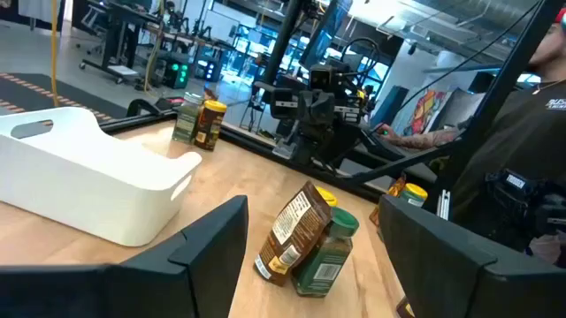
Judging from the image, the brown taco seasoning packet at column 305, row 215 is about 12.1 centimetres long.
